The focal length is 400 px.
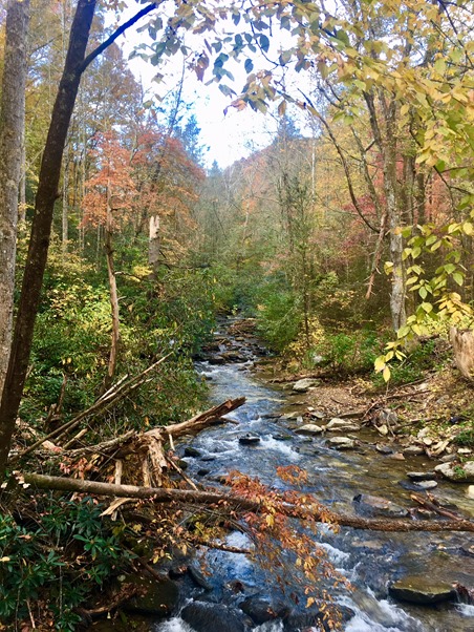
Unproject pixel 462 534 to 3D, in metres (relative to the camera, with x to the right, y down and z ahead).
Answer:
(2.82, 2.72, 4.95)

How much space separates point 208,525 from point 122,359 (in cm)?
268

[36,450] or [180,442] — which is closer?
[36,450]

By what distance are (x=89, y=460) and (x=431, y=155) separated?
3684 mm

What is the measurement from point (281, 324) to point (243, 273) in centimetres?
1286

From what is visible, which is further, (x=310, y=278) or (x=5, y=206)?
(x=310, y=278)

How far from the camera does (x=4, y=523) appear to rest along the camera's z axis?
2.80 meters

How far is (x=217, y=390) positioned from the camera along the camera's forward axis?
1142 cm

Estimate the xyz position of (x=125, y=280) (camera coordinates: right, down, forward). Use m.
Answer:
(-3.59, -1.13, 12.77)

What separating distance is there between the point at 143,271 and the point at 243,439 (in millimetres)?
5757

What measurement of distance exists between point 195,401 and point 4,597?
3.96 meters

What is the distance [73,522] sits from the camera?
11.0 feet

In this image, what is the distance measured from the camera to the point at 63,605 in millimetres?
3117

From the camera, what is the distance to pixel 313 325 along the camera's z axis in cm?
1433

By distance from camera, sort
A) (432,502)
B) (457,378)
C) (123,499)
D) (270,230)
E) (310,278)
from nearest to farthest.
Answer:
(123,499), (432,502), (457,378), (310,278), (270,230)

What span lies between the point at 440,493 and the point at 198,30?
6.48m

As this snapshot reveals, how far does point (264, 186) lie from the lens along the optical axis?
34781 mm

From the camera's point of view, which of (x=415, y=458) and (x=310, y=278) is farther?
(x=310, y=278)

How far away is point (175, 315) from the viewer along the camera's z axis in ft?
23.5

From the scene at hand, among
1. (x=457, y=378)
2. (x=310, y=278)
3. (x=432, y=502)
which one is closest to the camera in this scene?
(x=432, y=502)

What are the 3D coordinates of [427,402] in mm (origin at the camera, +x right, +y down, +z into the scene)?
(4125, 1875, 8617)

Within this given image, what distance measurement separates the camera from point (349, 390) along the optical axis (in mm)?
10781

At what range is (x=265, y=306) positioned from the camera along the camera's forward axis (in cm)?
1673
